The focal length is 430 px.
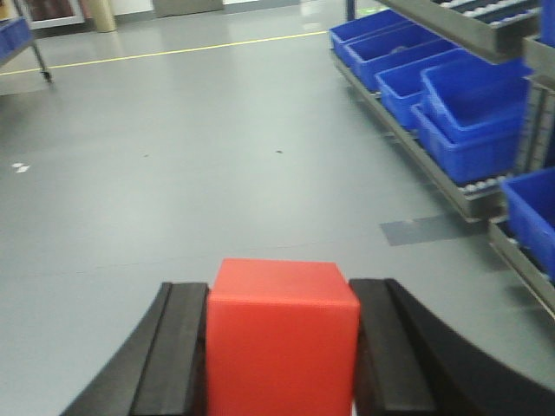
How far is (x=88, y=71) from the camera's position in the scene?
3.782 metres

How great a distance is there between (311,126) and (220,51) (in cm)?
181.5

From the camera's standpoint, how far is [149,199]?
1965mm

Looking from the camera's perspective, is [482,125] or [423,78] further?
[423,78]

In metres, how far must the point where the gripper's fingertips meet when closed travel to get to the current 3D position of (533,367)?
1.240

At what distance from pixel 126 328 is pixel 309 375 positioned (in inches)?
56.19

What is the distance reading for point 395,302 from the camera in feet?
0.335

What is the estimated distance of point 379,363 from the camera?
10.7 cm

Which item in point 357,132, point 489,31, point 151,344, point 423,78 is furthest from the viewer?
point 357,132

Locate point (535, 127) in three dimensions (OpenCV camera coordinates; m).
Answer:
(0.688, -0.174, 1.147)

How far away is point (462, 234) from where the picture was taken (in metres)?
1.534

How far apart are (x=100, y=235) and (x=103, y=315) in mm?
450

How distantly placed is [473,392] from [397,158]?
6.638 ft

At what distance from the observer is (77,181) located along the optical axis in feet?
7.177

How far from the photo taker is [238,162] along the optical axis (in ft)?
7.056

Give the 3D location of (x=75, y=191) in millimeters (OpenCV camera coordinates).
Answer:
(-963, -8, 2102)

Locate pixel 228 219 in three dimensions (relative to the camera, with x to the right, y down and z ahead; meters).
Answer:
(-0.192, 0.108, 1.772)

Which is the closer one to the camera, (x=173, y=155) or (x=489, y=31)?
(x=489, y=31)

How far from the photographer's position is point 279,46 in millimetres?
3724

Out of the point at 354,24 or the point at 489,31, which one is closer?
the point at 489,31

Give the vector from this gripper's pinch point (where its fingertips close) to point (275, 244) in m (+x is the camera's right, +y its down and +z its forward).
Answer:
(0.000, 0.163, 1.491)

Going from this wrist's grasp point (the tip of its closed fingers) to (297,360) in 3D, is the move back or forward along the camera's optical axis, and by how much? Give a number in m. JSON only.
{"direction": "back", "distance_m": 0.022}

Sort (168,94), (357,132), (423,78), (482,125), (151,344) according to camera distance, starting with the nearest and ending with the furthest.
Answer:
(151,344), (482,125), (423,78), (357,132), (168,94)

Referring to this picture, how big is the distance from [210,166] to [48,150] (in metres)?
1.069

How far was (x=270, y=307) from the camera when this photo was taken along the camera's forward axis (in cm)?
9.5

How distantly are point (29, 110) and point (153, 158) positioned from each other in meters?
1.473

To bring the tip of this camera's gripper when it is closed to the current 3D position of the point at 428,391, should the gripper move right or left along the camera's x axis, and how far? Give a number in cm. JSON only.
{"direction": "right", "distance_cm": 2.9}
